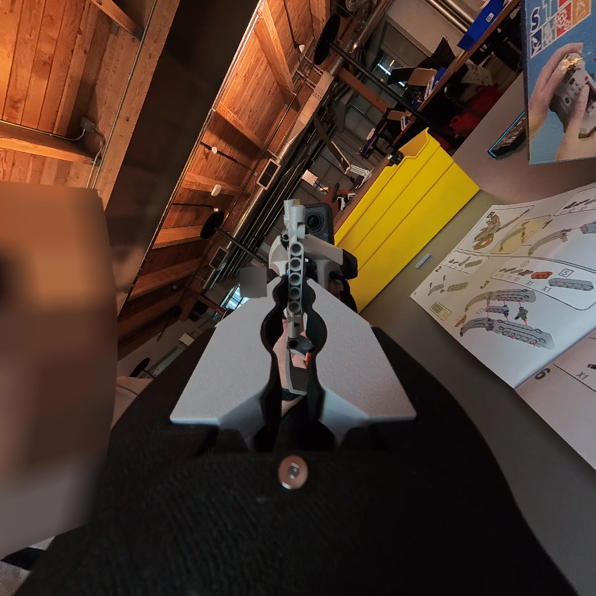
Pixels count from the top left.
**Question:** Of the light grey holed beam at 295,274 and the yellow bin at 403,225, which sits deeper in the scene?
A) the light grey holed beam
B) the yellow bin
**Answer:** B) the yellow bin

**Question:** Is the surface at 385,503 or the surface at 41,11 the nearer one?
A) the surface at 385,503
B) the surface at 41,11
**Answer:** A) the surface at 385,503

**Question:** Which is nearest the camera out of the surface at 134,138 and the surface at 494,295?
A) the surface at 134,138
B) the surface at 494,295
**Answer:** B) the surface at 494,295

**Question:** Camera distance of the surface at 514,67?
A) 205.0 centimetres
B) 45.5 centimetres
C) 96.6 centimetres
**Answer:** A) 205.0 centimetres

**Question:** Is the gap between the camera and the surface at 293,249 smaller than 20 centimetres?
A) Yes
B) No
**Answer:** A) Yes

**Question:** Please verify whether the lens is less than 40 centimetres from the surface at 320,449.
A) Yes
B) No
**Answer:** A) Yes

